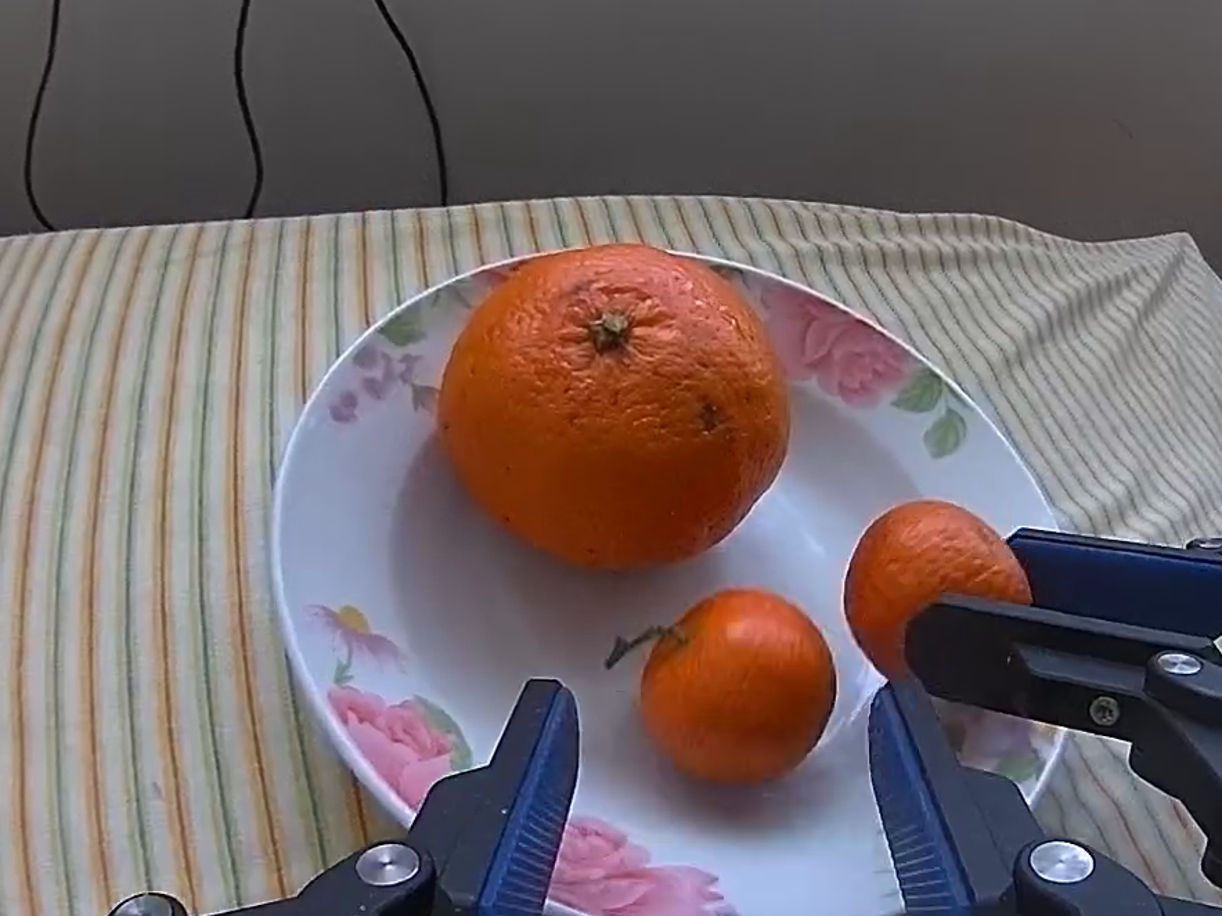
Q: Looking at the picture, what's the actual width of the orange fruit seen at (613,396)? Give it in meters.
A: 0.069
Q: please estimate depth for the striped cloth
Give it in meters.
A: 0.176
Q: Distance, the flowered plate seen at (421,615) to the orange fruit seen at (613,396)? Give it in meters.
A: 0.058
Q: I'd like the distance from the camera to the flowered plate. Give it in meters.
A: 0.161
